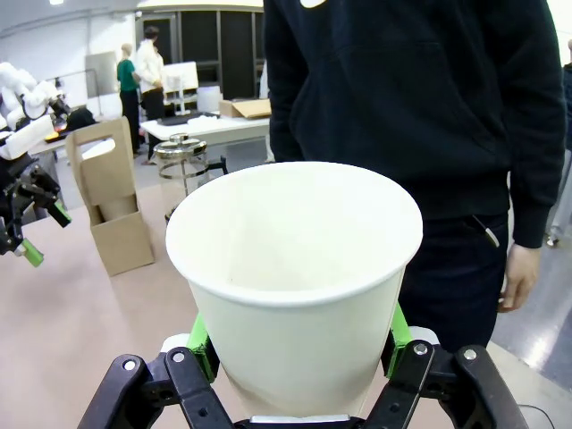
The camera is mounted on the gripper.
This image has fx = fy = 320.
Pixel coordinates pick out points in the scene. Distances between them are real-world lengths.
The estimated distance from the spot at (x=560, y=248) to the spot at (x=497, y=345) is 153.7 cm.
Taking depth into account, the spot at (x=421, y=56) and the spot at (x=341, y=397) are 30.3 cm apart.
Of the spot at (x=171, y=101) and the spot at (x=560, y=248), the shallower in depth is the spot at (x=560, y=248).
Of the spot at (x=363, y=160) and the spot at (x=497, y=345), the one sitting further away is the spot at (x=497, y=345).
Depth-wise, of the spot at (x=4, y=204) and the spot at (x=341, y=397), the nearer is the spot at (x=341, y=397).
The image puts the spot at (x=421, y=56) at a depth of 27.3 cm.
